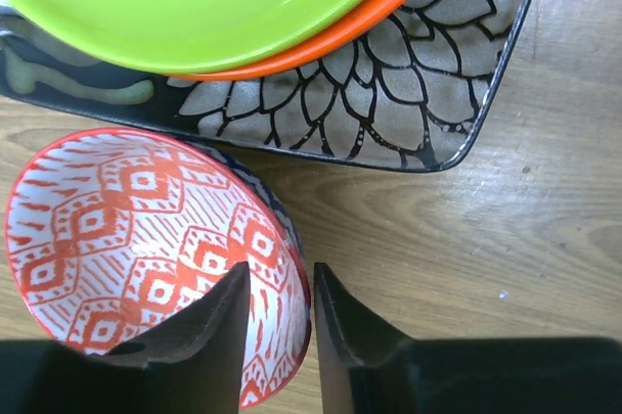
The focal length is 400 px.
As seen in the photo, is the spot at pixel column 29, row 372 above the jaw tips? No.
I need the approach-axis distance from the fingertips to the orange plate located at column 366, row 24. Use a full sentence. Measured along the approach axis, the fingertips are short of the orange plate located at column 366, row 24 by 0.4 inches.
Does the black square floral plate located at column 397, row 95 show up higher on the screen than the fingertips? Yes.
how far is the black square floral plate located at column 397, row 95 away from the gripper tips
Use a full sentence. The black square floral plate located at column 397, row 95 lies roughly 2.9 inches from the fingertips.
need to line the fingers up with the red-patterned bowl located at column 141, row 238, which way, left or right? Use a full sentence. To reach the red-patterned bowl, the hand has to go left.
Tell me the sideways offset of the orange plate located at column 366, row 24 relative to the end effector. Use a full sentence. The horizontal offset in the image from the tool tip to the orange plate located at column 366, row 24 is 0.9 inches to the right.
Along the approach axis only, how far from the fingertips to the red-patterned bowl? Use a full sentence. The red-patterned bowl lies ahead of the gripper tips, along the gripper axis, by 1.3 inches.
